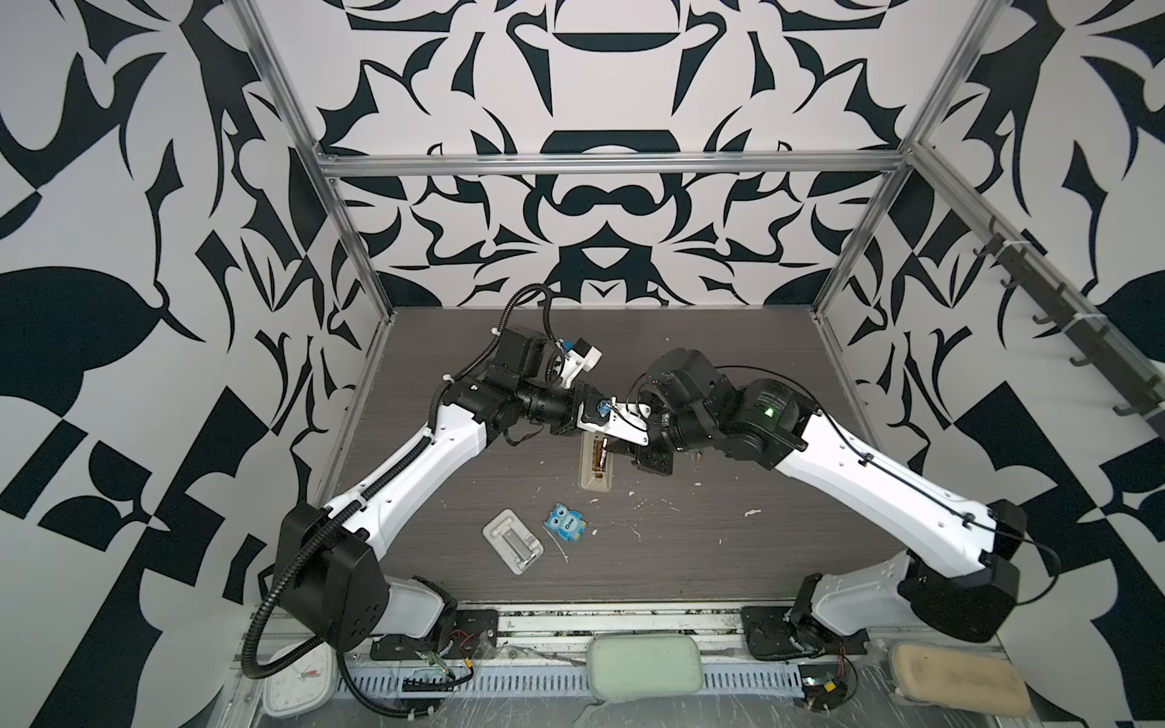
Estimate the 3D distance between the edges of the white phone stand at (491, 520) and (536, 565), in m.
0.12
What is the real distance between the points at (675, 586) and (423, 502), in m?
0.51
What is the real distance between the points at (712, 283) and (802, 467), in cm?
83.5
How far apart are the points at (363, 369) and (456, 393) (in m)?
0.73
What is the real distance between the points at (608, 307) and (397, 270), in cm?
55.8
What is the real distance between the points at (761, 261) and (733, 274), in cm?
7.5
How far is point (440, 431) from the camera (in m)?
0.52
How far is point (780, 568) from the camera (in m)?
0.82
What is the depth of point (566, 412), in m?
0.66
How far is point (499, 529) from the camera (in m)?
0.84
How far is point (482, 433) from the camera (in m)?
0.55
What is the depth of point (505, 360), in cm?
61.5
